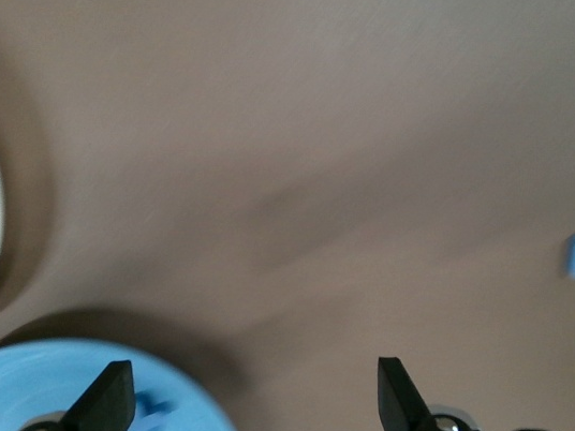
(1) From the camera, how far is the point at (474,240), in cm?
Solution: approximately 23.9 cm
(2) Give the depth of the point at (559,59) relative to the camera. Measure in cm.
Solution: approximately 21.8 cm
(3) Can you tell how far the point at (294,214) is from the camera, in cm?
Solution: approximately 22.9 cm
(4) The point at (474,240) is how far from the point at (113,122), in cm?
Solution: approximately 20.9 cm
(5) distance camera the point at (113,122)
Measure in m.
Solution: approximately 0.211 m
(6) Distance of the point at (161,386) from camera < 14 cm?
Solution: no
